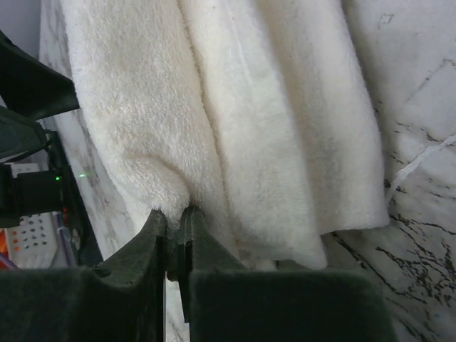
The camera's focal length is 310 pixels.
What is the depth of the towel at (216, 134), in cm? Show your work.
True size ≈ 11.2 cm
Endpoints: (90, 134), (378, 134)
Apparent size = 378 - 90 = 288 px
Depth = focal length * true size / apparent size = 310 * 11.2 / 288 = 12.1 cm
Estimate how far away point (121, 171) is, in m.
0.136
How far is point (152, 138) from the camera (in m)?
0.132
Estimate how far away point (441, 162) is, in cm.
8.6
